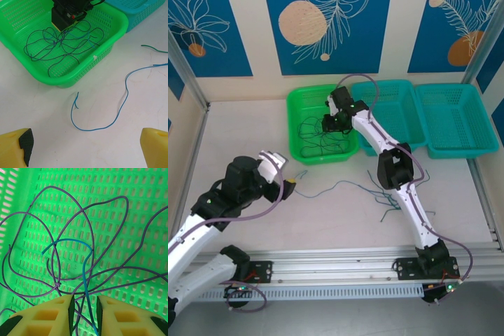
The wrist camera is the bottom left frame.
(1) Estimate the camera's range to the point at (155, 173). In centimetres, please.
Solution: 11.6
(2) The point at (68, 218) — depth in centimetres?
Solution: 14.5
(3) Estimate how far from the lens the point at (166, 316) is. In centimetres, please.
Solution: 10.8
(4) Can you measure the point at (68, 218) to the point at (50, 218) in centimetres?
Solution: 2.2
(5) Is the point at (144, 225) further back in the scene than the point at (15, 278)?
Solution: Nope
